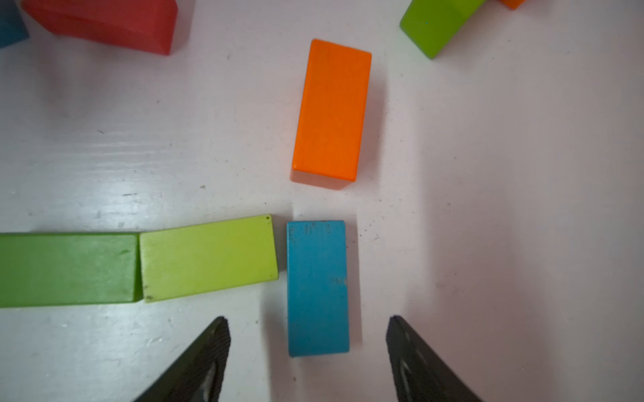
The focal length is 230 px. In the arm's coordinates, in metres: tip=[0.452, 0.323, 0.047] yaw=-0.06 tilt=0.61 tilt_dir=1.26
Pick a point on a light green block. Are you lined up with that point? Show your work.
Light green block: pixel (209, 257)
Spot straight below the gripper: (308, 318)
Gap right in the picture ~ -0.046 m
Gap up in the picture ~ 0.026 m
Picture right, in the arm's axes = (cos(yaw), sin(yaw)) = (cos(-0.06), sin(-0.06)) = (0.998, -0.060)
Picture up, in the arm's axes = (-sin(yaw), cos(yaw)) = (0.060, 0.998)
Move = gap right * picture right + gap up * picture up = -0.046 * (0.998, -0.060) + 0.026 * (0.060, 0.998) = (-0.044, 0.029) m
Target = tip + move = (0.452, 0.323) + (-0.044, 0.029) = (0.408, 0.352) m
Distance to move = sqrt((-0.044)**2 + 0.029**2) = 0.053 m
Lined up (within 0.02 m)? 0.053 >= 0.02, so no
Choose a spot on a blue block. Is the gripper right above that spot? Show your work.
Blue block: pixel (317, 285)
Spot straight below the gripper: (308, 318)
Gap right in the picture ~ 0.004 m
Gap up in the picture ~ 0.013 m
Picture right, in the arm's axes = (cos(yaw), sin(yaw)) = (cos(-0.06), sin(-0.06)) = (0.998, -0.060)
Picture up, in the arm's axes = (-sin(yaw), cos(yaw)) = (0.060, 0.998)
Move = gap right * picture right + gap up * picture up = 0.004 * (0.998, -0.060) + 0.013 * (0.060, 0.998) = (0.005, 0.013) m
Target = tip + move = (0.452, 0.323) + (0.005, 0.013) = (0.457, 0.336) m
Distance to move = sqrt(0.005**2 + 0.013**2) = 0.014 m
Lined up (within 0.02 m)? 0.014 < 0.02, so yes
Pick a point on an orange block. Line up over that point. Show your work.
Orange block: pixel (330, 111)
Spot straight below the gripper: (308, 318)
Gap right in the picture ~ 0.008 m
Gap up in the picture ~ 0.089 m
Picture right, in the arm's axes = (cos(yaw), sin(yaw)) = (cos(-0.06), sin(-0.06)) = (0.998, -0.060)
Picture up, in the arm's axes = (-sin(yaw), cos(yaw)) = (0.060, 0.998)
Move = gap right * picture right + gap up * picture up = 0.008 * (0.998, -0.060) + 0.089 * (0.060, 0.998) = (0.013, 0.088) m
Target = tip + move = (0.452, 0.323) + (0.013, 0.088) = (0.465, 0.411) m
Distance to move = sqrt(0.013**2 + 0.088**2) = 0.089 m
Lined up before the move (within 0.02 m)? 0.089 >= 0.02, so no
